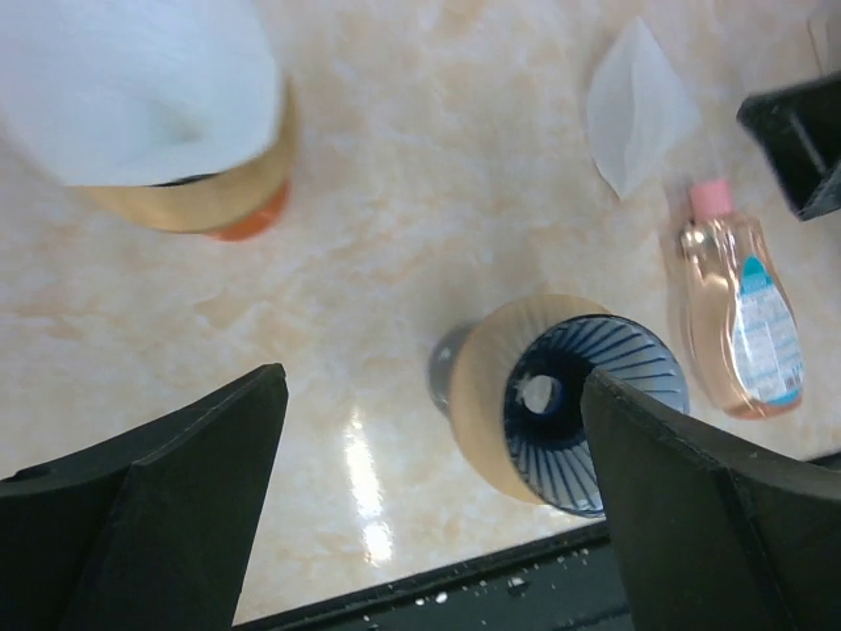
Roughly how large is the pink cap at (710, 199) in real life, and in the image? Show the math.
True size ≈ 3.0 cm
Edges: (707, 182), (714, 217)
Apparent size = √((714 - 707)² + (217 - 182)²) = 36 px
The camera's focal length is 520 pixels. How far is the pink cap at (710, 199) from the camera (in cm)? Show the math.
Depth = focal length · true size / apparent size = 520 · 3.0 / 36 = 43.3 cm
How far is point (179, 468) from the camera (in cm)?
8.9
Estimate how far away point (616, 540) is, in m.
0.122
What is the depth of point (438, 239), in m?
0.426
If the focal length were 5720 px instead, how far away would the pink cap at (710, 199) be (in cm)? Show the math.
Depth = focal length · true size / apparent size = 5720 · 3.0 / 36 = 476.7 cm
